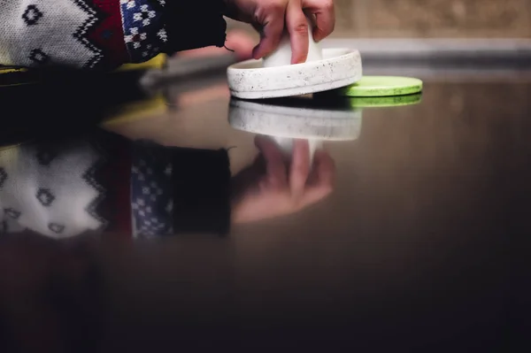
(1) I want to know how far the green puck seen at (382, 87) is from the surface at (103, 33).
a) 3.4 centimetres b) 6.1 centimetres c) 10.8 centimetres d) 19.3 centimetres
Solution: d
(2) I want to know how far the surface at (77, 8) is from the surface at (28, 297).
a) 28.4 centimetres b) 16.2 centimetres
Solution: a
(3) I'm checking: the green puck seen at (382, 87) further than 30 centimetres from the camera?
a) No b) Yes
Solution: b
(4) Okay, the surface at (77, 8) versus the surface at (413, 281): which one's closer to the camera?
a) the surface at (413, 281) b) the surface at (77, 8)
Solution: a
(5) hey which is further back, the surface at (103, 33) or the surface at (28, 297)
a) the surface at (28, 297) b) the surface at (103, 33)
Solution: b
